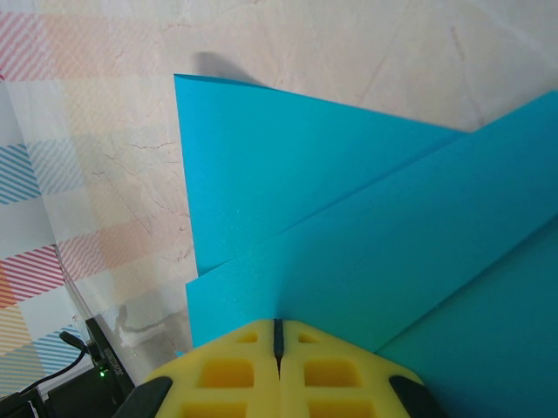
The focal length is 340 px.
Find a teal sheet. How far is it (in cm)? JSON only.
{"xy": [361, 269], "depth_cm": 6.5}
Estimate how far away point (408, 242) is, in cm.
5.6
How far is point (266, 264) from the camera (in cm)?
8.7
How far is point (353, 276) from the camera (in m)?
0.067
